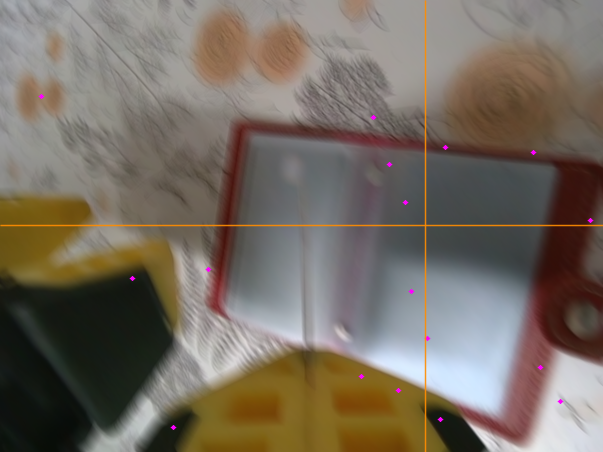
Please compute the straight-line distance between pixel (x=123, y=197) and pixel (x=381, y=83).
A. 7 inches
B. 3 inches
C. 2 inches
A
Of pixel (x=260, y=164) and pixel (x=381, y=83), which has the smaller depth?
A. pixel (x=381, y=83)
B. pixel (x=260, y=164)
A
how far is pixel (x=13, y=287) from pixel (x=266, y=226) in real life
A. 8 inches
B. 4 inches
B
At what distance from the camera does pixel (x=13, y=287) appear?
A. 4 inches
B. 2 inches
A
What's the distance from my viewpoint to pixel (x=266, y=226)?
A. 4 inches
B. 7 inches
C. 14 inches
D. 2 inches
B
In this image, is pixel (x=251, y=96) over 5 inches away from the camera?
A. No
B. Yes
B
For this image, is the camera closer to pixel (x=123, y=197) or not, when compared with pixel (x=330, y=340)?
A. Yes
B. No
B
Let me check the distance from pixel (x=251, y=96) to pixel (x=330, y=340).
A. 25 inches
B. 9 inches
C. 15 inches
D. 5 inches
D
